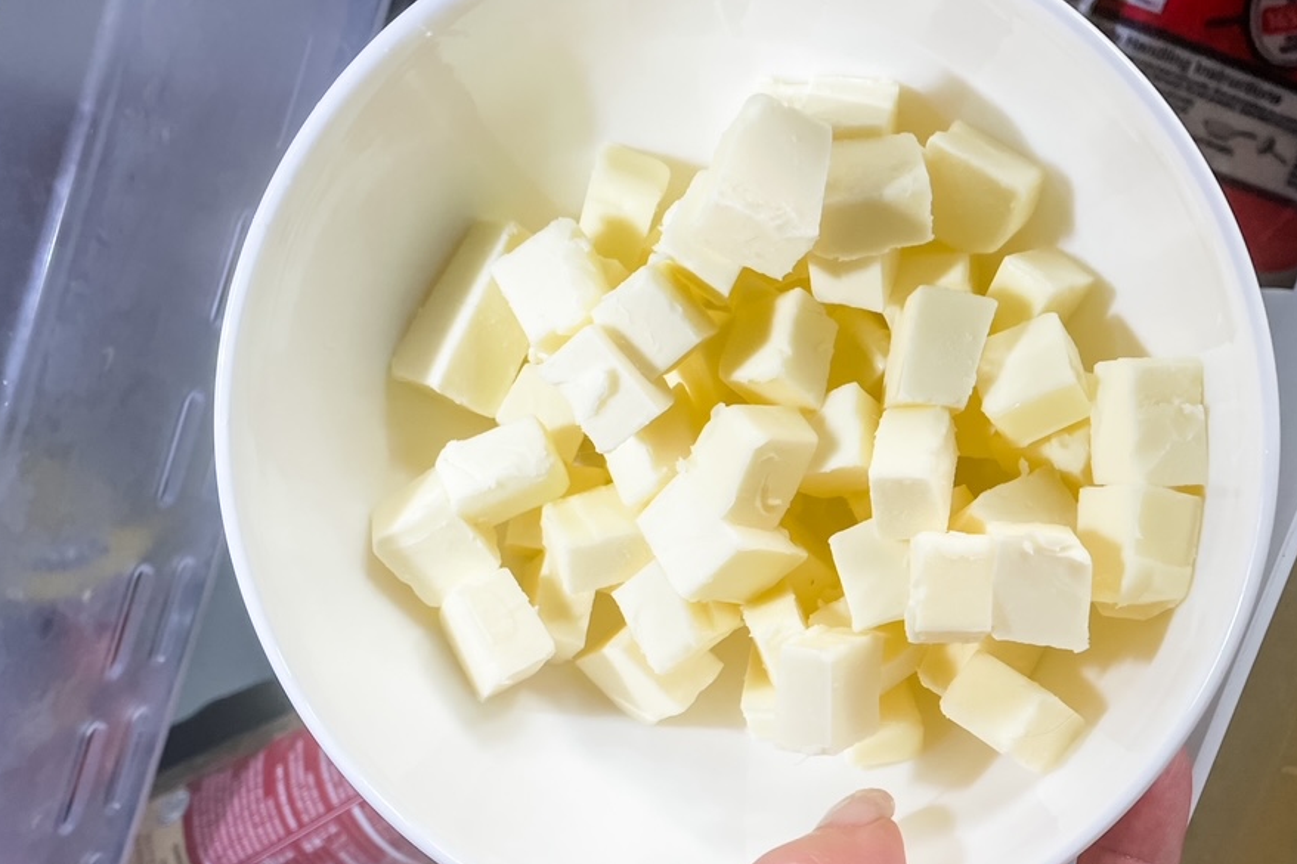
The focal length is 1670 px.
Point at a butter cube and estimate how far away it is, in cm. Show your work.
Pixel: (466, 327)
Opposite edges: (451, 400), (489, 222)
Apparent span = √((489 - 451)² + (400 - 222)²) = 182 px
True span ≈ 2.8 cm
Depth = focal length · true span / apparent span = 1670 · 2.8 / 182 = 25.7 cm
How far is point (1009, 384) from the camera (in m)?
0.23
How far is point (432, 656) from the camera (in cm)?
25.2
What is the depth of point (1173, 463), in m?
0.23
